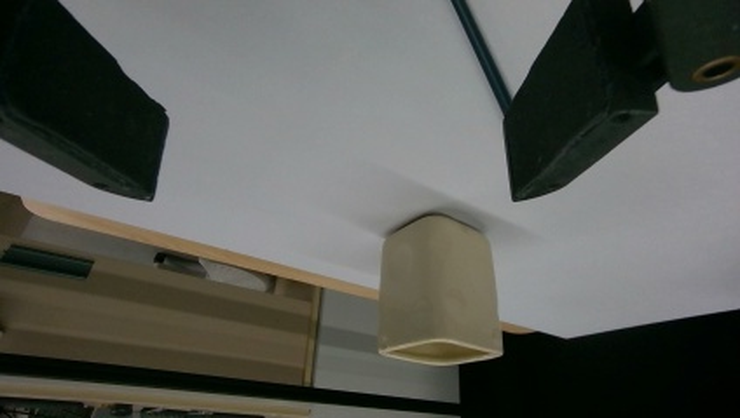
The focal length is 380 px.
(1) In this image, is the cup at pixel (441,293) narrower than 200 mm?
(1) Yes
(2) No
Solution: (1)
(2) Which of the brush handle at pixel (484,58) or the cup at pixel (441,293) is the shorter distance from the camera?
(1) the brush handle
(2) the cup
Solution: (1)
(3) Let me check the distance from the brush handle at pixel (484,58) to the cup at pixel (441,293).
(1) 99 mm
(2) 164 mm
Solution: (2)
